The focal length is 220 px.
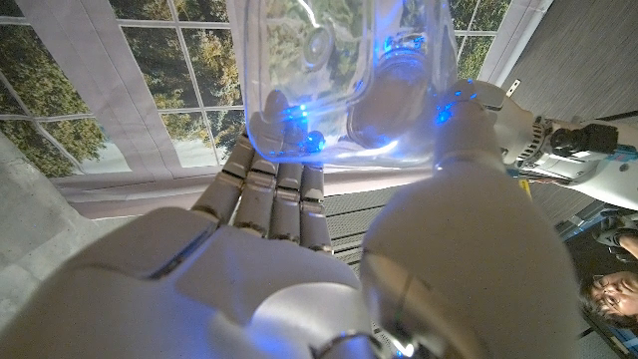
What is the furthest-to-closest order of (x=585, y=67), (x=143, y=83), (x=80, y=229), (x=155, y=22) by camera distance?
(x=585, y=67) > (x=80, y=229) > (x=143, y=83) > (x=155, y=22)

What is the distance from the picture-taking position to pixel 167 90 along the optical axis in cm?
60.2

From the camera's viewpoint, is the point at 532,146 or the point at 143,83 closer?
the point at 532,146

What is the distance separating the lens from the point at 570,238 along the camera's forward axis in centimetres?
155.2

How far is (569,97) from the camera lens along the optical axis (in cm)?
132.1

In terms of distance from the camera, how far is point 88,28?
0.483 meters

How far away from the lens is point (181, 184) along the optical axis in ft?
2.634

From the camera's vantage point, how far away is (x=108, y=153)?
0.672 m

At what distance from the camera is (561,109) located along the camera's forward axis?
1.369m

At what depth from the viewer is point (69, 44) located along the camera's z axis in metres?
0.492

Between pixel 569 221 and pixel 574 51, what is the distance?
3.292 feet

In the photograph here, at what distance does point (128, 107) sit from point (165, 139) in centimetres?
11.4

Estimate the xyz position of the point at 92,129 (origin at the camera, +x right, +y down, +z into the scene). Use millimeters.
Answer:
(-636, -149, 617)

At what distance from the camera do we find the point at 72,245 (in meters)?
0.791

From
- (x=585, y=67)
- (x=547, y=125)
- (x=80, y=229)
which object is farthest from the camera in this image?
(x=585, y=67)

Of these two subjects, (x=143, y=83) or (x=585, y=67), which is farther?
(x=585, y=67)

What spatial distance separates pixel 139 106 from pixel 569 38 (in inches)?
80.75

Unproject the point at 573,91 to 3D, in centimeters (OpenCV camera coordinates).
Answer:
(145.7, -51.6, 129.8)

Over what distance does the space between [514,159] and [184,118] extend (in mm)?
765

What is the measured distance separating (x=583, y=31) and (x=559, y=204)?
0.974m

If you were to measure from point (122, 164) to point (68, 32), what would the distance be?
340 mm

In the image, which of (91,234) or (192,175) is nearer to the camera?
(192,175)

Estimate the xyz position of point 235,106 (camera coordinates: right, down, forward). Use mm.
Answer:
(-263, -227, 675)
